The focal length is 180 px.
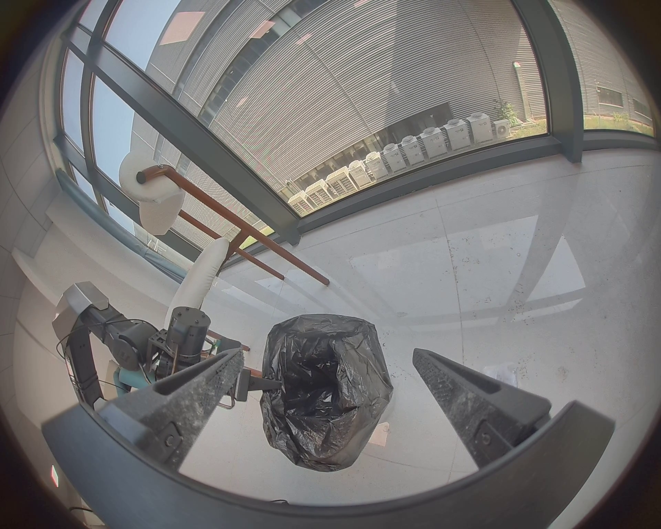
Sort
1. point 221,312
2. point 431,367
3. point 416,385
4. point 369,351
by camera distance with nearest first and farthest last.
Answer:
point 431,367, point 369,351, point 416,385, point 221,312

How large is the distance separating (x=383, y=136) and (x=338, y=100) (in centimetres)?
22.8

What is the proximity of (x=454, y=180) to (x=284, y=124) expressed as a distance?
75.9cm

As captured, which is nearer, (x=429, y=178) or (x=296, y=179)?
(x=429, y=178)

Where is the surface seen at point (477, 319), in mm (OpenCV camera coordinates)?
(367, 132, 348)

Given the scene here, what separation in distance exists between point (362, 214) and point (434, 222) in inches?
14.21

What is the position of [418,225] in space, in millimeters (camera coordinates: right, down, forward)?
(332, -146, 608)

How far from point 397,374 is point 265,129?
1048 millimetres

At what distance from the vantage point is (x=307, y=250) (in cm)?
96.8

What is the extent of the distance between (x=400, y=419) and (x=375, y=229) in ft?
2.164

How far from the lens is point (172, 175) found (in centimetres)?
33.6

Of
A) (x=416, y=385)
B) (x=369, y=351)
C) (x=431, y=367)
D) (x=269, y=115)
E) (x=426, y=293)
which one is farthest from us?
(x=269, y=115)

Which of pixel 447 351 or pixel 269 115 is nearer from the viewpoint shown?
pixel 447 351

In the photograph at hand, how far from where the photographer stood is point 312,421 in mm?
225

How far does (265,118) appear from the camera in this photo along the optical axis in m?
0.625

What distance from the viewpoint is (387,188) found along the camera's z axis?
2.398 feet

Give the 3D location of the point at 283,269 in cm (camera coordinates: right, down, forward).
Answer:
(-26.0, 2.4, 102.7)

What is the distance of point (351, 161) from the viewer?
738 millimetres

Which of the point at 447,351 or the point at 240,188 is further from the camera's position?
the point at 240,188

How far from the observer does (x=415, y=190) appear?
0.687 meters

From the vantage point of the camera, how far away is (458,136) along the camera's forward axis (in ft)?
1.678

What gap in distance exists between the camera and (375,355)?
11.14 inches

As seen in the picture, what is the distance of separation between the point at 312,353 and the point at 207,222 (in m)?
1.416
